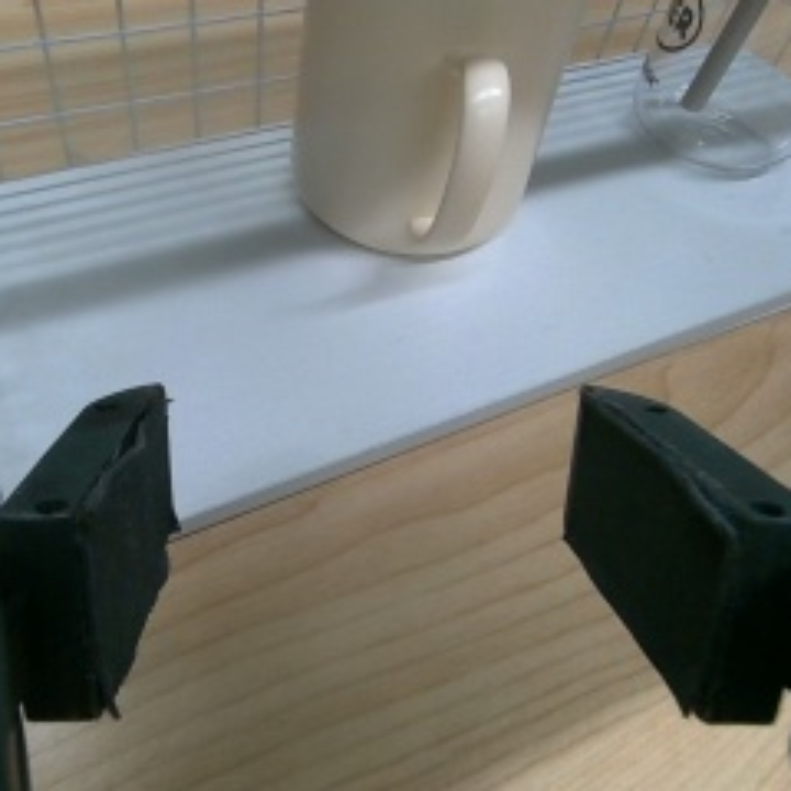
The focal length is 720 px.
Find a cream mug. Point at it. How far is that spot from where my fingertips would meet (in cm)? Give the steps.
Where the fingertips would meet: pixel (361, 443), depth ~ 11.4 cm
Cream mug: pixel (416, 113), depth ~ 19.9 cm
Forward = object depth - fingertip depth = 19.9 - 11.4 = 8.5 cm
Right of the fingertips ~ 2.3 cm
Down from the fingertips ~ -8.6 cm
Distance = sqrt(forward**2 + right**2 + down**2) = sqrt(8.5**2 + 2.3**2 + (-8.6)**2) = 12.3 cm
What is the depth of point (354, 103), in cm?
20.7
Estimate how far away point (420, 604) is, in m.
0.191
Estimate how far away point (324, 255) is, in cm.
24.7
